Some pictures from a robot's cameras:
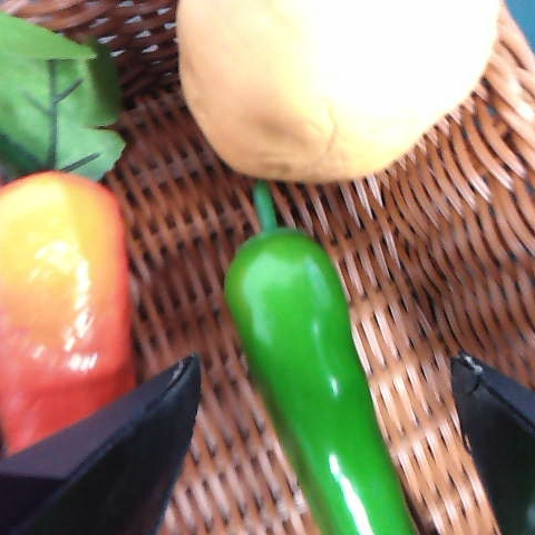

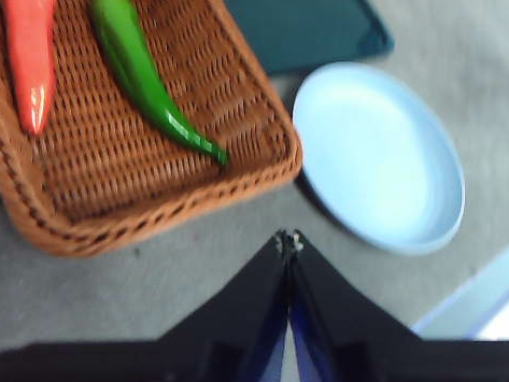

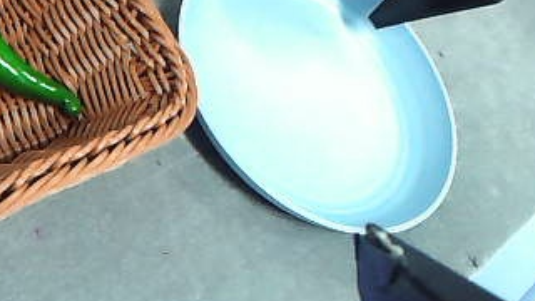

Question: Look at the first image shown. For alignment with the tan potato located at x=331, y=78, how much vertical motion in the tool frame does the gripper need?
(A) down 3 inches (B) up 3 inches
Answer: B

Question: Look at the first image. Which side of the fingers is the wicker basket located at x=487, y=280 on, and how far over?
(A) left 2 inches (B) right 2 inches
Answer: B

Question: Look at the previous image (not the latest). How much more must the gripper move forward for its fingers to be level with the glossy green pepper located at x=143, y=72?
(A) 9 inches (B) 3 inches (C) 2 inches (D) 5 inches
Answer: A

